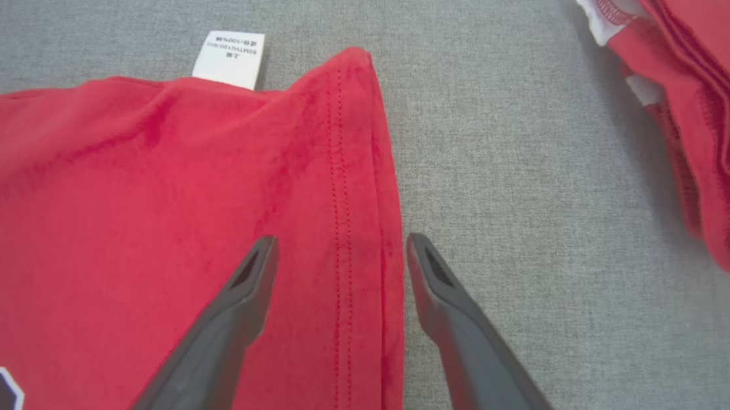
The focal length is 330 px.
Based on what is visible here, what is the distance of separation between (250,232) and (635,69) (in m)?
0.18

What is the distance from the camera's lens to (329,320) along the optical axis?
0.402 feet

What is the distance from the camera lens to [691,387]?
4.96 inches

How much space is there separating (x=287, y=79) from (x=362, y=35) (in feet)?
0.15

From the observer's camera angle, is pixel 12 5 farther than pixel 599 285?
Yes

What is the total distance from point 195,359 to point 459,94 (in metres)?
0.15

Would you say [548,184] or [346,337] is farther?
[548,184]

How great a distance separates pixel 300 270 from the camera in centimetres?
13.0

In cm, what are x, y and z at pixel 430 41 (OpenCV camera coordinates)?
(3.2, -8.1, 16.9)

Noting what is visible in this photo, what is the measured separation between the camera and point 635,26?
149mm

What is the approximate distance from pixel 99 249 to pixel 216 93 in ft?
0.28

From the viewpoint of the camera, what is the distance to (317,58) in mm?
162

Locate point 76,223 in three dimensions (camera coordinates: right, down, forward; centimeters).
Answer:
(-12.6, 0.8, 13.4)

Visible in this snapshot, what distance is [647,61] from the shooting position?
140mm

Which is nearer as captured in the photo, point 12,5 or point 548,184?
point 548,184

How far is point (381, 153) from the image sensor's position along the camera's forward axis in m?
0.14

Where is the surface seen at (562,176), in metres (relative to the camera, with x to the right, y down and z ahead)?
(0.088, -0.013, 0.149)

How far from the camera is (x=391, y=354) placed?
0.396ft

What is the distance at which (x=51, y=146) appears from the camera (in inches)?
5.36

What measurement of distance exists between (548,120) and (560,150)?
1.6 cm
